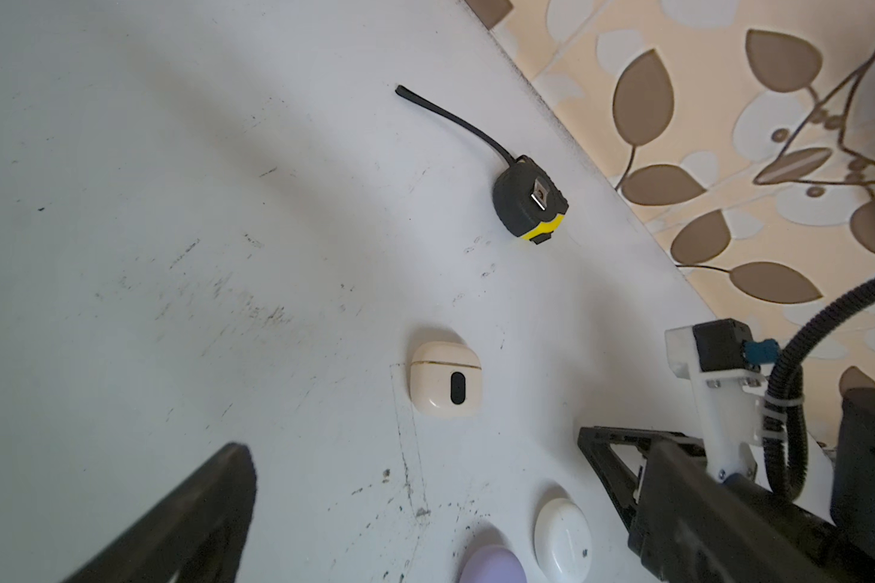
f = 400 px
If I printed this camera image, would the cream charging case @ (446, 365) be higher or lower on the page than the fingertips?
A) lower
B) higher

B

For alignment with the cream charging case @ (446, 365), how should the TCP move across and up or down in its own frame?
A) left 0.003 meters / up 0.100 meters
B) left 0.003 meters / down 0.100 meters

B

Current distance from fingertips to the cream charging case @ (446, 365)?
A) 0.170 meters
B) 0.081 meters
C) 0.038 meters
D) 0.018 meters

A

